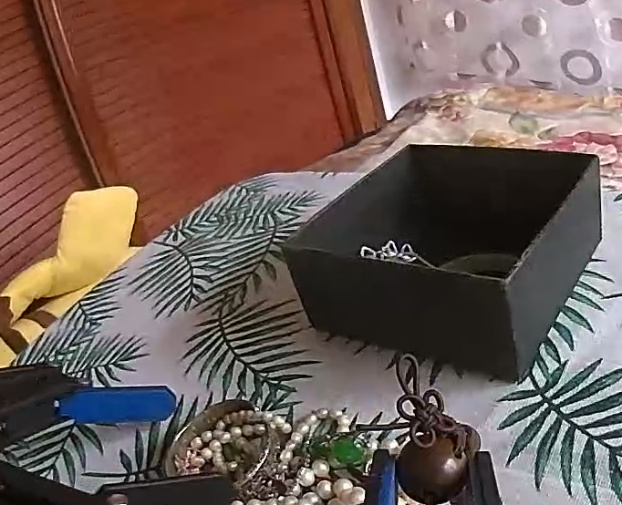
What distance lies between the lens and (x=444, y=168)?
1.135 ft

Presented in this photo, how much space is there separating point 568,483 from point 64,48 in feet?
3.260

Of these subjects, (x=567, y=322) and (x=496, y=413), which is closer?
(x=496, y=413)

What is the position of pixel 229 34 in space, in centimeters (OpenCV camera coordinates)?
(-19.7, -48.4, 117.9)

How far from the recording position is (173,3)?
105.5 centimetres

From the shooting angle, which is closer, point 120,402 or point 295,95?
point 120,402

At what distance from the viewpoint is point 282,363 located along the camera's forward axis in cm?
30.1

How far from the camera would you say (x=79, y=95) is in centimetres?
92.8

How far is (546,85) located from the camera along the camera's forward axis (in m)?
2.010

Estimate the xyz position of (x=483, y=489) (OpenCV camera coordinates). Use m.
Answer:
(0.032, 0.045, 0.097)

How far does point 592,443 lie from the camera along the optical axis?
0.188 m

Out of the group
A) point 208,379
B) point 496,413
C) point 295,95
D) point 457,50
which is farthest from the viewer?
point 457,50

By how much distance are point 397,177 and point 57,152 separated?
2.629ft

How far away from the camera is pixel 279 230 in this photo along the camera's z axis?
1.466ft

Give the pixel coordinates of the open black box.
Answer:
(449, 262)

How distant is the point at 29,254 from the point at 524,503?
94.9cm

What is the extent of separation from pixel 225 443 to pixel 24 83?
87.9 centimetres

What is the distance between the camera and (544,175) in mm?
299
